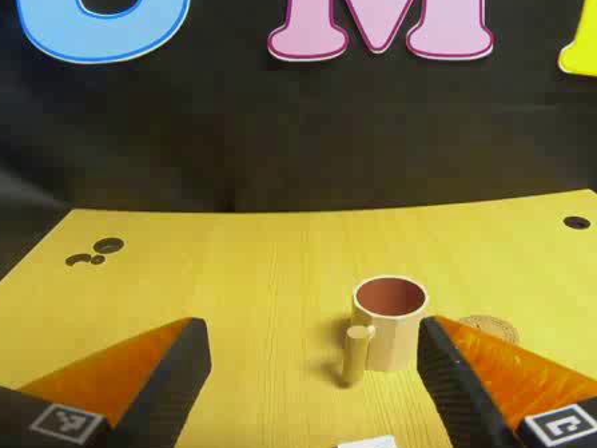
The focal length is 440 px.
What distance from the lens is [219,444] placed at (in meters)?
0.360

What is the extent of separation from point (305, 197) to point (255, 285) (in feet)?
0.744

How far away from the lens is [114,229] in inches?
28.02

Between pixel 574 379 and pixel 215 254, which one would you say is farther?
pixel 215 254

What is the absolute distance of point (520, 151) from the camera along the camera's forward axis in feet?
2.336

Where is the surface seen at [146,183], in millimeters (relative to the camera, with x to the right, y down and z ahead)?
(-263, -70, 707)

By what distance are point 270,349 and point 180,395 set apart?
1.209ft

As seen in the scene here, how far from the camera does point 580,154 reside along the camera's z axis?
0.727 m

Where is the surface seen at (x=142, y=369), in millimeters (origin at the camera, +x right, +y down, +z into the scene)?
(-48, 54, 121)

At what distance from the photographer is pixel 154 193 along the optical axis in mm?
720

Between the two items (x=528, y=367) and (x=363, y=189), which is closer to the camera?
(x=528, y=367)

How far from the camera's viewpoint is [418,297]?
42.4cm

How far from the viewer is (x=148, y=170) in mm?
689

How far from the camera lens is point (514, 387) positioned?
103 mm

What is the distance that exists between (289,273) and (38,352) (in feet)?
1.206

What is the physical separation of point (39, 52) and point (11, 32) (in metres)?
0.067

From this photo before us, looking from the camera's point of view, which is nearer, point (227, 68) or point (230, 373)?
point (230, 373)
